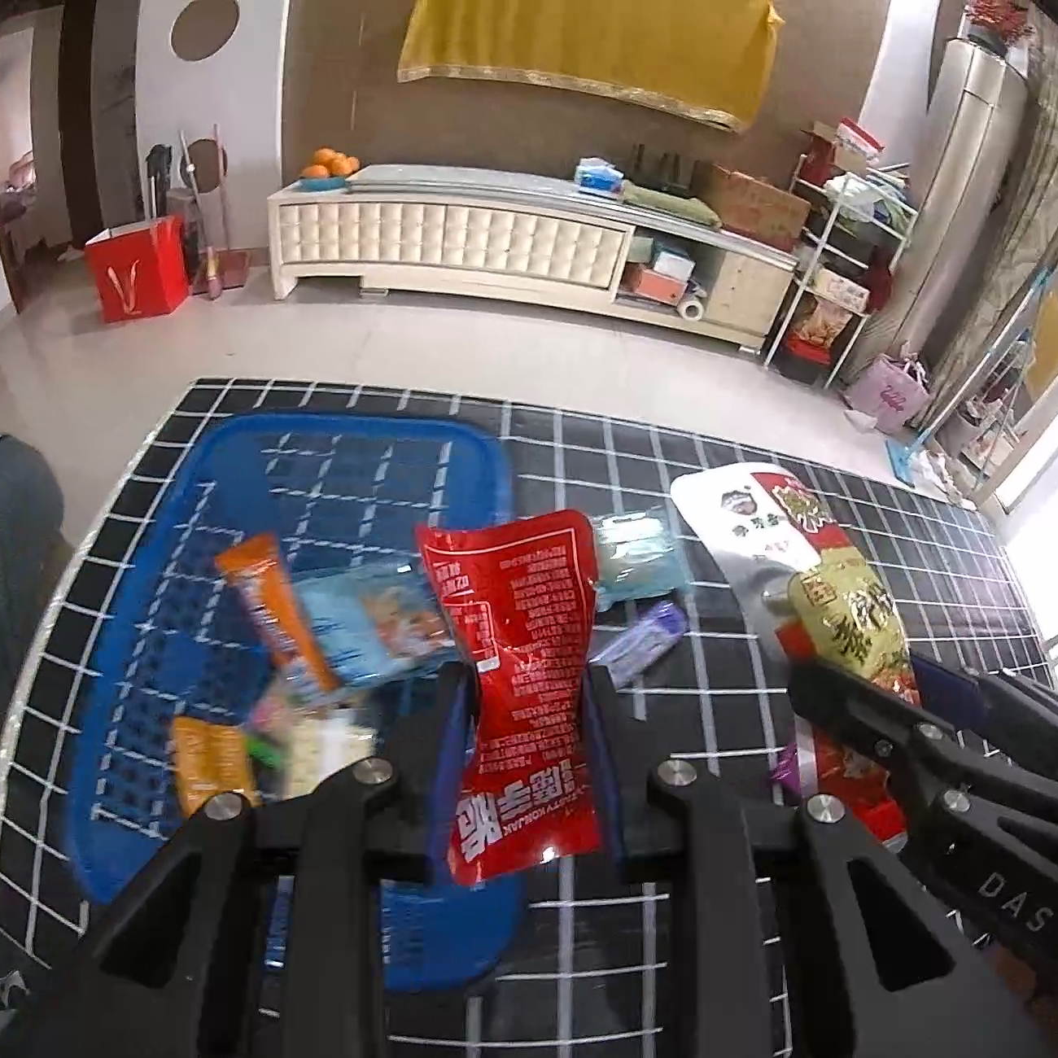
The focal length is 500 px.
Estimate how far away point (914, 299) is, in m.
1.232
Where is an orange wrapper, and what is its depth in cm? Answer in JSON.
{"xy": [271, 601], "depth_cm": 25.6}
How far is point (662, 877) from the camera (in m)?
0.064
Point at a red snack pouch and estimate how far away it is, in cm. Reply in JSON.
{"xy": [514, 668], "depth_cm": 11.5}
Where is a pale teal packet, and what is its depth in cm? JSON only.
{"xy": [633, 558], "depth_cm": 34.9}
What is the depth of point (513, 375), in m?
1.277
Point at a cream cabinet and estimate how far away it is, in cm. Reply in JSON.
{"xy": [481, 237], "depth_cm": 130.7}
